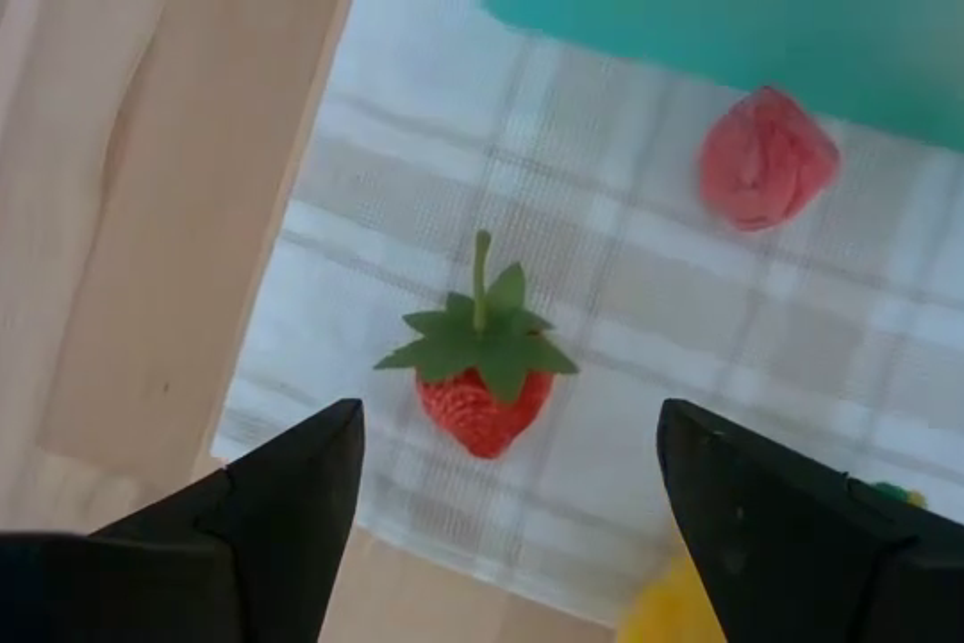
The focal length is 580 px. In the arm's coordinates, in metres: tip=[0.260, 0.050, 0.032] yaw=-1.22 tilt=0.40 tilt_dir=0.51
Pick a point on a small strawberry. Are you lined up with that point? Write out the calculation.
Small strawberry: pixel (484, 358)
Going straight down, the gripper lands at: (500, 421)
Offset right in the image ≈ -0.003 m
Offset up in the image ≈ 0.013 m
Image right, in the arm's axes = (cos(yaw), sin(yaw)) = (cos(-1.22), sin(-1.22)) = (0.344, -0.939)
Image up, in the arm's axes = (-sin(yaw), cos(yaw)) = (0.939, 0.344)
Move = offset right × image right + offset up × image up = -0.003 × (0.344, -0.939) + 0.013 × (0.939, 0.344) = (0.011, 0.007) m
Target = tip + move = (0.260, 0.050) + (0.011, 0.007) = (0.271, 0.057) m
Length of the move = √(0.011² + 0.007²) = 0.013 m
Lined up (within 0.02 m)? 0.013 < 0.02, so yes
